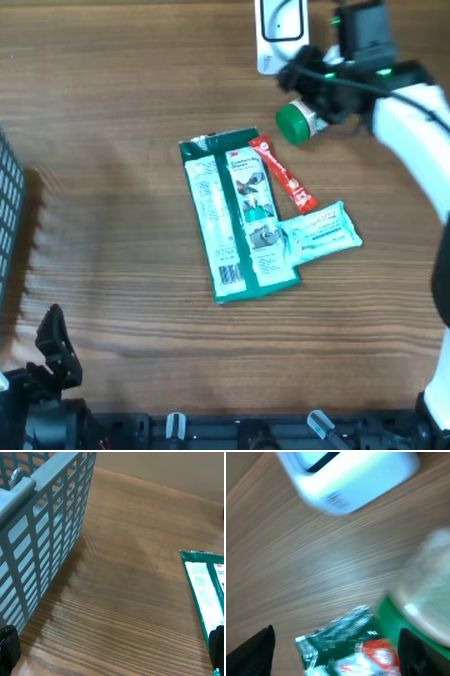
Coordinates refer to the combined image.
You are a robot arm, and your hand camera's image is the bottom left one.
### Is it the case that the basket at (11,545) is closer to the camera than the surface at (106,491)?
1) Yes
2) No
1

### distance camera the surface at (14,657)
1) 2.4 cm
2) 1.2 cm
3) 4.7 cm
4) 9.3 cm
4

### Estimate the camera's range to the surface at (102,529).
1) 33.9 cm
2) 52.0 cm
2

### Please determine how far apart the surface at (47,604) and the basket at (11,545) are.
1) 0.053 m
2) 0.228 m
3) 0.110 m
2

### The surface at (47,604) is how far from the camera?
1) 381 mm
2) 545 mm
1

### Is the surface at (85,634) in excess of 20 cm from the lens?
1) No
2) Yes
2

